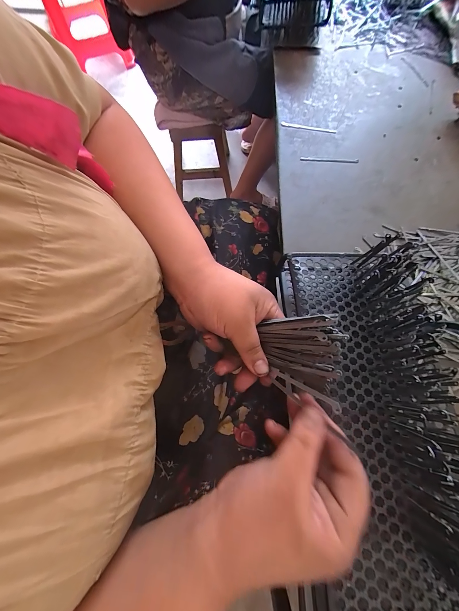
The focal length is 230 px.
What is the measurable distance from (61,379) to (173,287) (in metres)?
0.115

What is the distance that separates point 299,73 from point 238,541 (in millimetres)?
817

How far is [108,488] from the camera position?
16.1 centimetres

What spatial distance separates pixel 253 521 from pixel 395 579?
0.155m

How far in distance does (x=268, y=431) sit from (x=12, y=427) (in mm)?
176

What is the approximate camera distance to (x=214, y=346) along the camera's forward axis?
0.239 metres

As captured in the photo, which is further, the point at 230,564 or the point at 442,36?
the point at 442,36

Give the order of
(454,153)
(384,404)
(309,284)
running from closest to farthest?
(384,404) → (309,284) → (454,153)

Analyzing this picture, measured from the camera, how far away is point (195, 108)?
2.232ft

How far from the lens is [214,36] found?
55.1cm

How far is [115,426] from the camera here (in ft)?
0.541

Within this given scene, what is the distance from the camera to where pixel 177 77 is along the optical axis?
60.9 centimetres

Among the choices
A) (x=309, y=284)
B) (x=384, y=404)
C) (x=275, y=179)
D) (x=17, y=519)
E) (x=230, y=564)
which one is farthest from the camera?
(x=275, y=179)

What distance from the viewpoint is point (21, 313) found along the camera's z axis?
0.126 metres

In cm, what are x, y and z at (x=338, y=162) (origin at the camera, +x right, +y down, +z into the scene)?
(21.4, -27.9, 45.6)

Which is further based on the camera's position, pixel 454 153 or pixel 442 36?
pixel 442 36

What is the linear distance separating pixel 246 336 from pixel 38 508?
16.5 cm

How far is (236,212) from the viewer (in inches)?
19.06

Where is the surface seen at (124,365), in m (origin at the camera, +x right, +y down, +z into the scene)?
(-0.089, 0.051, 0.197)

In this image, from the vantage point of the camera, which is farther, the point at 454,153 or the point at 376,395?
the point at 454,153

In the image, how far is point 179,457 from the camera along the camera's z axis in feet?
0.918

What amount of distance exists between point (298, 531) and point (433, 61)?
3.333 ft

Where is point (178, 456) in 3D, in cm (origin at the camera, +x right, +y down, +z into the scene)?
(-6.2, 18.1, 27.9)
